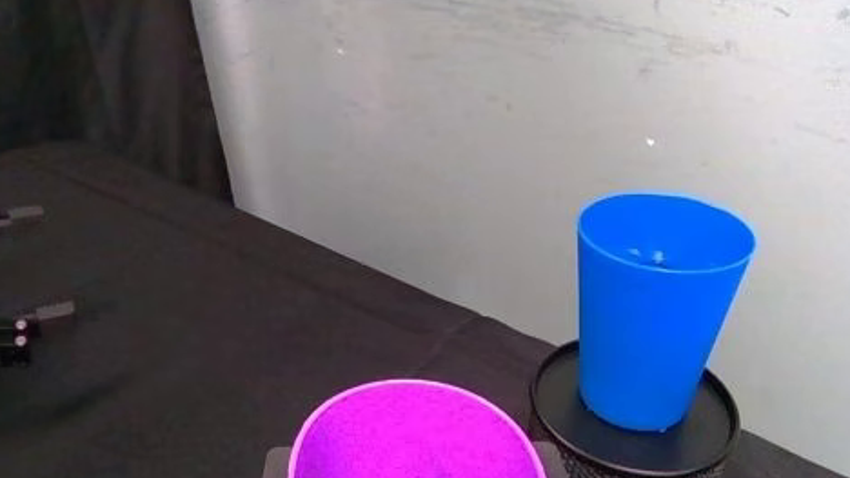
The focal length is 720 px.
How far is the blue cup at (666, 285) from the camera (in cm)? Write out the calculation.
True size ≈ 9.4 cm
Edge pixels: (666, 195), (666, 428)
Size in pixels = 428 - 195 = 233 px
Depth = focal length * true size / size in pixels = 720 * 9.4 / 233 = 29.0 cm
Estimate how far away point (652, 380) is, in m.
0.27
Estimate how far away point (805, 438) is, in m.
0.71
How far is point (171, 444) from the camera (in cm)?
42.0
